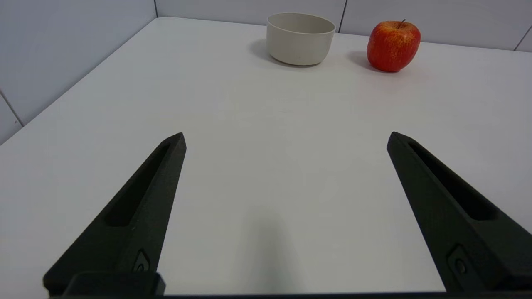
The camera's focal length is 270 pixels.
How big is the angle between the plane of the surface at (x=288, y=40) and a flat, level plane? 82°
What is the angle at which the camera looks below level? 41°
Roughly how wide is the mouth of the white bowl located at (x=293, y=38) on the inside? 4.2 inches
